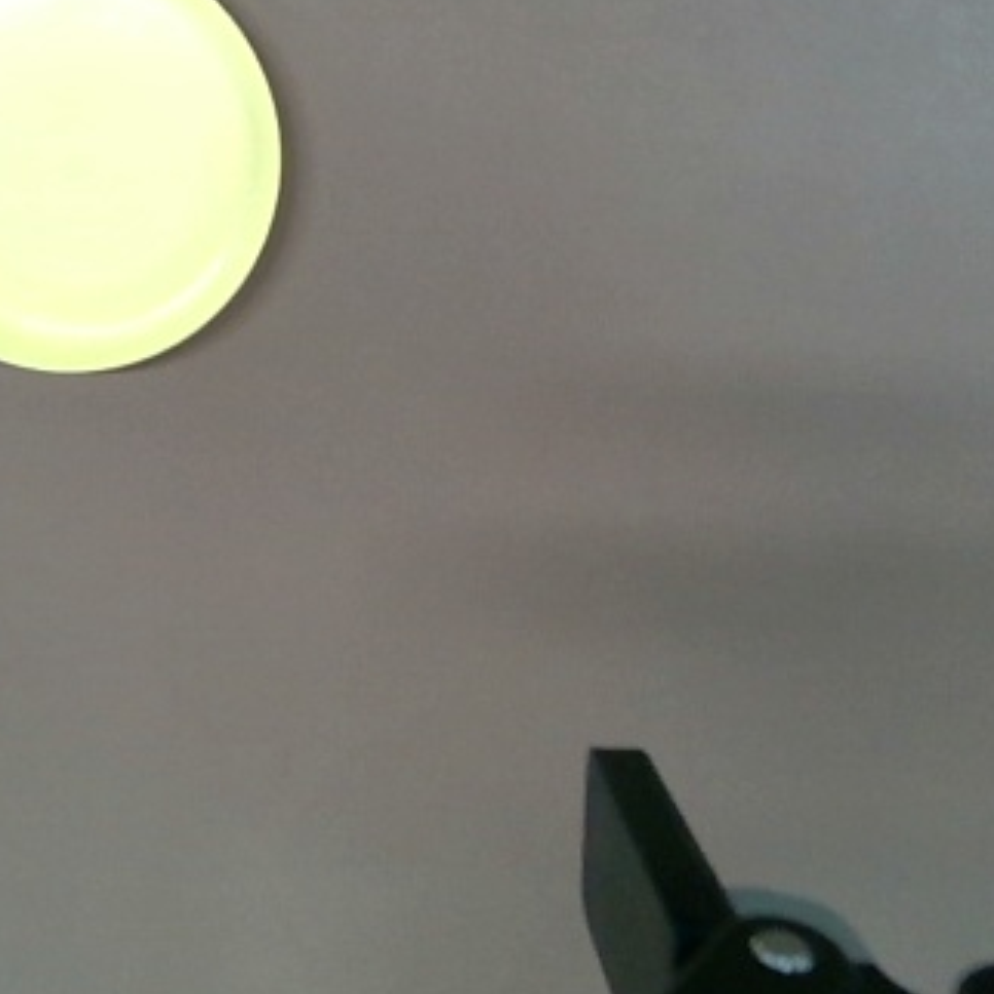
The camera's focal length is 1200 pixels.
Pointing the fingers straight at the yellow plate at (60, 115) calls for a shift of 100 millimeters left and 114 millimeters up.
The yellow plate lies ahead of the gripper tips, along the gripper axis, by 367 millimeters.
